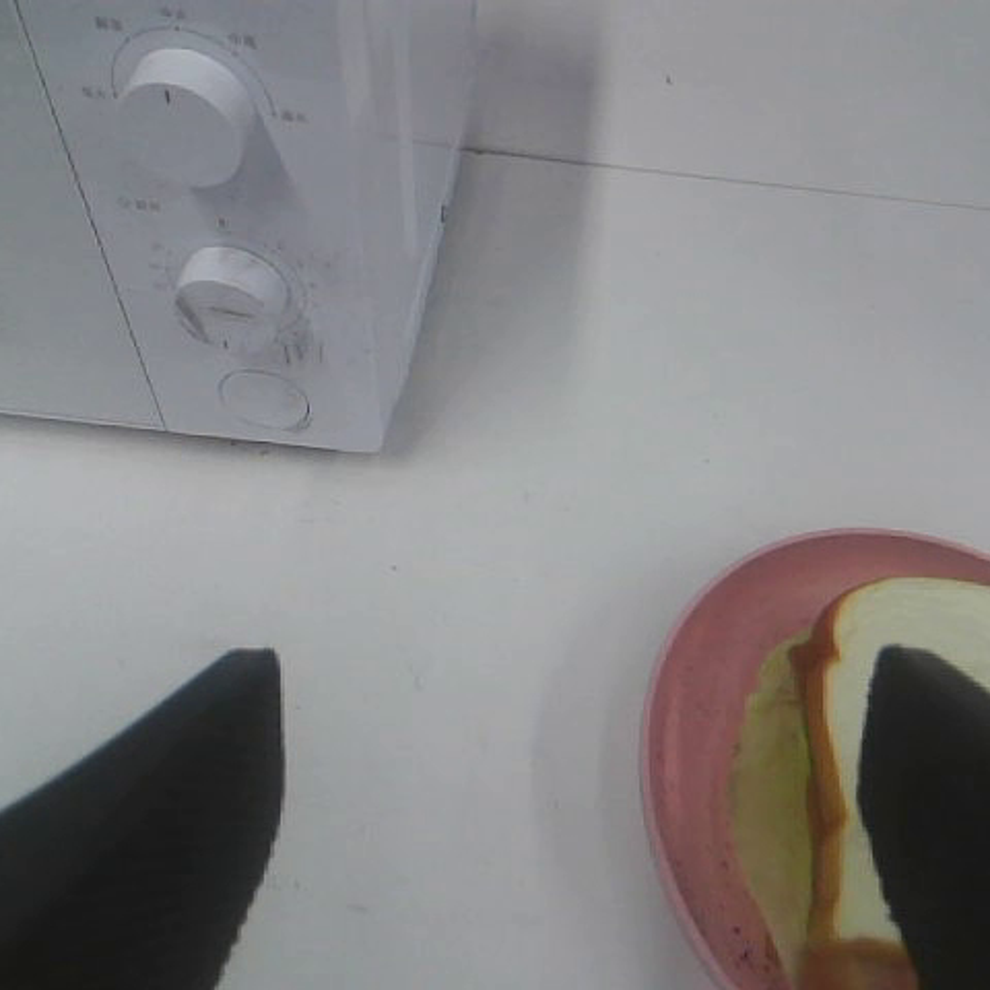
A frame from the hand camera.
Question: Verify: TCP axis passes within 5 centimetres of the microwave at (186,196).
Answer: no

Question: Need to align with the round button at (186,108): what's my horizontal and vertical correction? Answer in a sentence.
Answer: The offset is 10.7 centimetres left and 5.9 centimetres up.

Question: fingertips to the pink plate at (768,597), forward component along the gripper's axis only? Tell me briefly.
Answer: Around 26.5 centimetres forward.

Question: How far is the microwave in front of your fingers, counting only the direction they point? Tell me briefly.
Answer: Still 24.9 centimetres.

